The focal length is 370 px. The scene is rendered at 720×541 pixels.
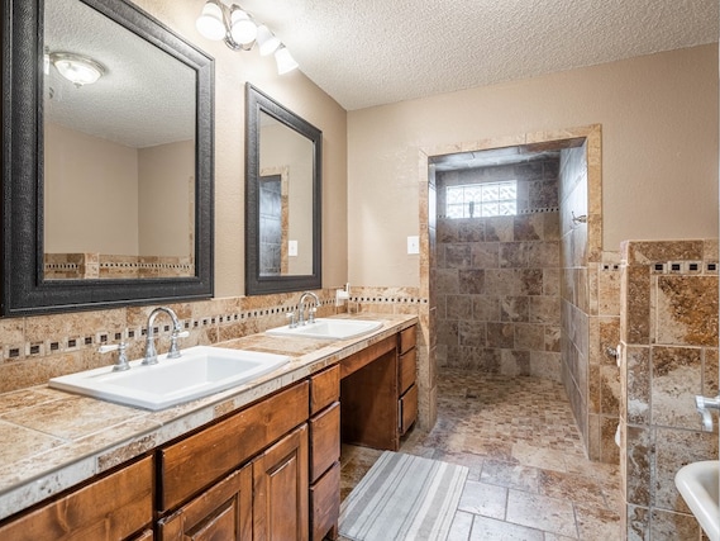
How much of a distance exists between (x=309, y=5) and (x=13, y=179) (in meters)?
1.43

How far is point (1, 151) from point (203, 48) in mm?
948

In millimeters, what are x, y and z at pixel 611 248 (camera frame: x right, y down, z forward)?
(1501, -128, 2221)

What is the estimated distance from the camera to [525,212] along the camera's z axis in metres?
3.96

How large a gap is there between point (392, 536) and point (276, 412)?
917 millimetres

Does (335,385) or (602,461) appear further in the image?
(602,461)

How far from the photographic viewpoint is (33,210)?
1.05 meters

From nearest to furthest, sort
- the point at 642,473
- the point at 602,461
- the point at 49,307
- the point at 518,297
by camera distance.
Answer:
the point at 49,307 < the point at 642,473 < the point at 602,461 < the point at 518,297

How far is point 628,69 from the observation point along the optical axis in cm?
220

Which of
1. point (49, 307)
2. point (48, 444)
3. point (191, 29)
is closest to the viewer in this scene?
point (48, 444)

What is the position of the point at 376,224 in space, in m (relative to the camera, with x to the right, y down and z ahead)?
(0.12, -0.34, 2.79)

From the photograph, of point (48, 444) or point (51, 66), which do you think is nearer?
point (48, 444)

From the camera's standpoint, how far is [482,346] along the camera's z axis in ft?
13.6

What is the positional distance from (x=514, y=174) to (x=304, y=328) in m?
3.08

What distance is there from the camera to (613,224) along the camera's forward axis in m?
2.22

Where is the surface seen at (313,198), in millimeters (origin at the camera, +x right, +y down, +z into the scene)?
(-314, -482, 2472)

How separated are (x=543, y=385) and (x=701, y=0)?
3029mm

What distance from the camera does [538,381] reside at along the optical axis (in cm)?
374

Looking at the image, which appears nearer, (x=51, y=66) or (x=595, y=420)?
(x=51, y=66)

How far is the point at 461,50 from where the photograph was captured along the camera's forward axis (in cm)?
212

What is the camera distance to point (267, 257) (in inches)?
80.1

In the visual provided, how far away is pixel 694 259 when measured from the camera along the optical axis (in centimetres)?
124

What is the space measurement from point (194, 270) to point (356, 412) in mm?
1411
